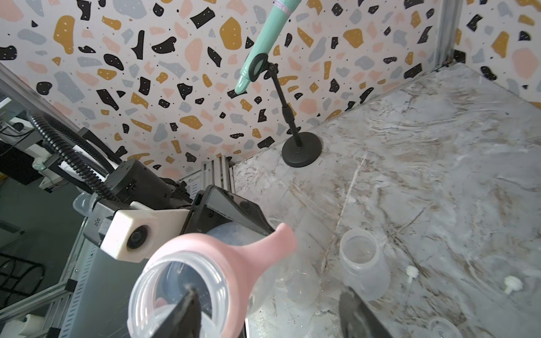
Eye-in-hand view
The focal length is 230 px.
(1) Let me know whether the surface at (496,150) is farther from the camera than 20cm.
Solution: Yep.
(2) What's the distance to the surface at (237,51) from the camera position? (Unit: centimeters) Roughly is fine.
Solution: That's 59cm.
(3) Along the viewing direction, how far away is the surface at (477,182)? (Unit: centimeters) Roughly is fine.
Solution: About 45cm from the camera.
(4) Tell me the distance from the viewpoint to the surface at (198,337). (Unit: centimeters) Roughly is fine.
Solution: I'd say 8cm.
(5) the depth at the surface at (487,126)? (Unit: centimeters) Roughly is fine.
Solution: That's 51cm.
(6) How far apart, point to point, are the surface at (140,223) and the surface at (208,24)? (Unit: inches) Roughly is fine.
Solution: Estimated: 20in.
